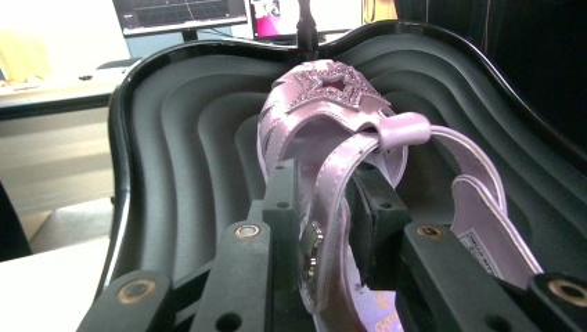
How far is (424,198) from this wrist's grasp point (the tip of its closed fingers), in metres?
0.097

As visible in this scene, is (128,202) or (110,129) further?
(110,129)

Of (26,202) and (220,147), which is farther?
(26,202)

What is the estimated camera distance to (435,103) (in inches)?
8.84

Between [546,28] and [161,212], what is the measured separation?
1531 mm

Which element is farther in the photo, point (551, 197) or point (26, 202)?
point (26, 202)

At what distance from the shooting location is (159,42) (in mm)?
1733

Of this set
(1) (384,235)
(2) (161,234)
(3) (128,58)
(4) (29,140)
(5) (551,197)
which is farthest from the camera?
(3) (128,58)

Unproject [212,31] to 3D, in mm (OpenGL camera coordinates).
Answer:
(-402, 668, -1477)

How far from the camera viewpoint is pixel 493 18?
1.272 meters

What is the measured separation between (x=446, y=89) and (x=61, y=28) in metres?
2.206

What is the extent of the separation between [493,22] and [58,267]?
163.8cm

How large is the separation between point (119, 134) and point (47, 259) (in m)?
0.295

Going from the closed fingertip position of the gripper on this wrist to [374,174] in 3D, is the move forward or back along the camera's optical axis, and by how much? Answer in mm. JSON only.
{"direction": "back", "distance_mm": 18}

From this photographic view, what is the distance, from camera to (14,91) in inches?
44.96

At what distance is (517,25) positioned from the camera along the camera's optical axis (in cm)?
122.0

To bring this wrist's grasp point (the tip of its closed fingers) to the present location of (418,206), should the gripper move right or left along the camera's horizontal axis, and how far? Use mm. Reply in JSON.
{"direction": "right", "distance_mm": 64}

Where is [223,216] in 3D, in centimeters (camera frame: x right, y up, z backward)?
(-3.6, -2.6, -15.4)

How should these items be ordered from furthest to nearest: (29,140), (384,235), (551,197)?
1. (29,140)
2. (551,197)
3. (384,235)

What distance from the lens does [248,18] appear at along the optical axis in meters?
1.453

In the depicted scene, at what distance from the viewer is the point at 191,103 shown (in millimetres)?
204

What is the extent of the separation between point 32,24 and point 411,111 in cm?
225.8

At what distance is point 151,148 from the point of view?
0.178 m

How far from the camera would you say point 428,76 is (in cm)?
23.8

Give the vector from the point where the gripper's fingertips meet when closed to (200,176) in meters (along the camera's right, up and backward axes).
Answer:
(-0.062, 0.002, -0.055)

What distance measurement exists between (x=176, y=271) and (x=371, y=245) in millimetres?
93

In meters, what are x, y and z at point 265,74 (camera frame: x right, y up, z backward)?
(-0.022, 0.070, -0.227)
